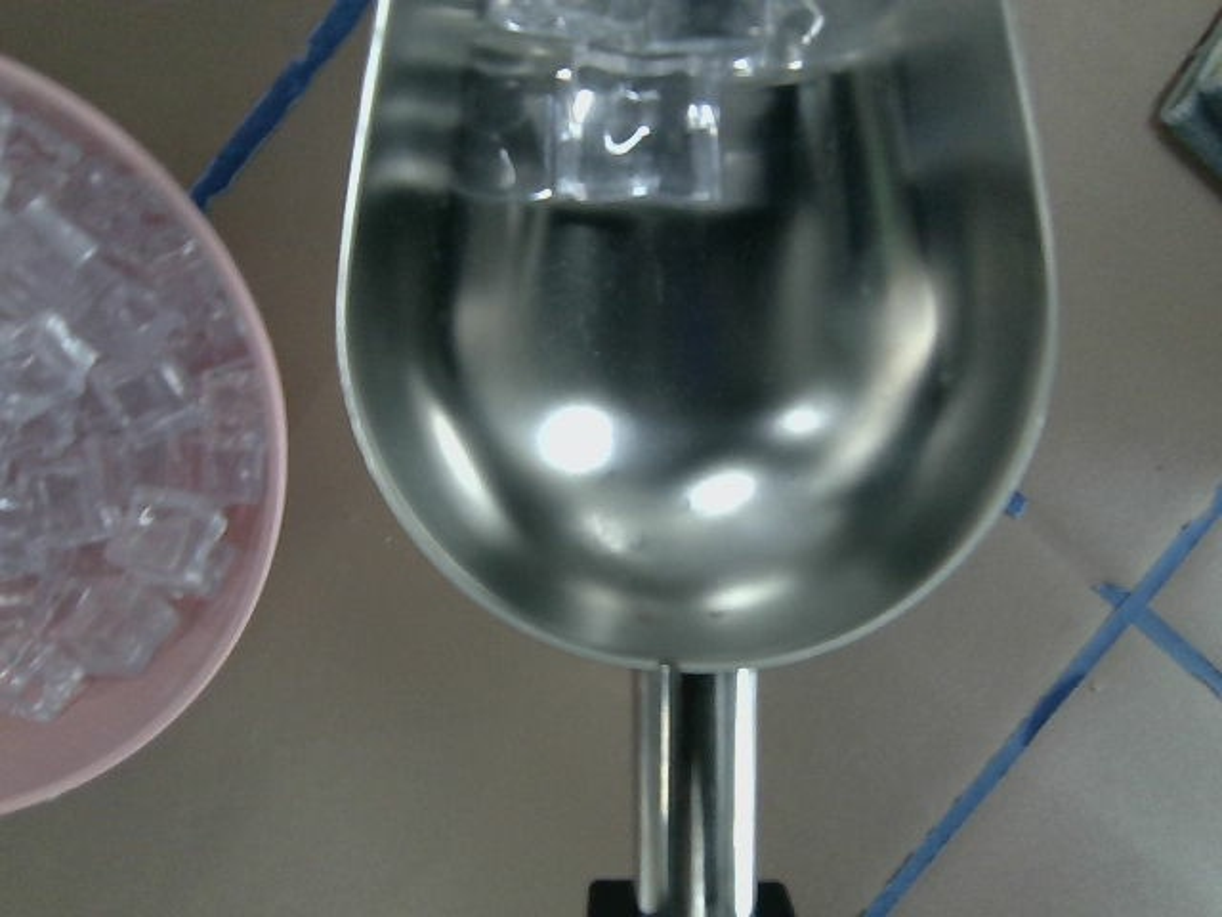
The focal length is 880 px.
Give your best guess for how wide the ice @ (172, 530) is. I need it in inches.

about 1.1 inches

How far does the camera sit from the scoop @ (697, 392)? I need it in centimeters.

about 14.8 centimeters

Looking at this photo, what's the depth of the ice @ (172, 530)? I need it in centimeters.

about 26.0 centimeters

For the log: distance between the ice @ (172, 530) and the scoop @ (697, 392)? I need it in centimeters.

about 18.5 centimeters

